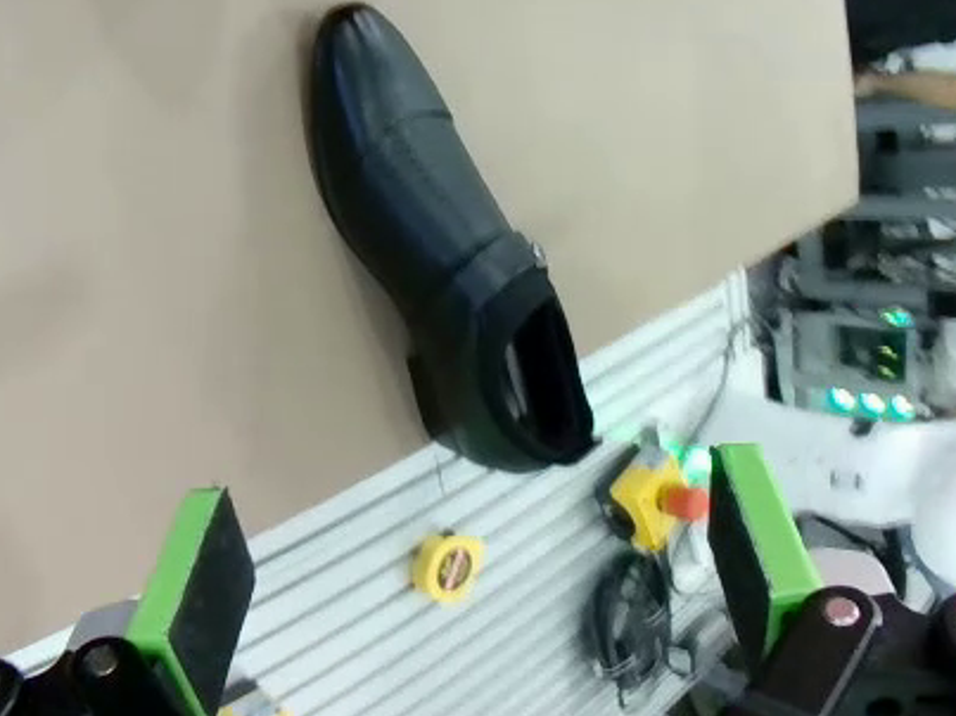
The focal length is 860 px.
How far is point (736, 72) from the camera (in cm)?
75.2
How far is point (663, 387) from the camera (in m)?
0.94
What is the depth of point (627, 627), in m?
0.87
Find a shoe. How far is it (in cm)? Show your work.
Pixel: (494, 368)
Edge pixels: (332, 10), (541, 467)
Size in the image = √((541 − 332)² + (467 − 10)²) = 503 px
Actual size ≈ 26.6 cm
Depth = focal length × actual size / size in the image = 860 × 26.6 / 503 = 45.5 cm
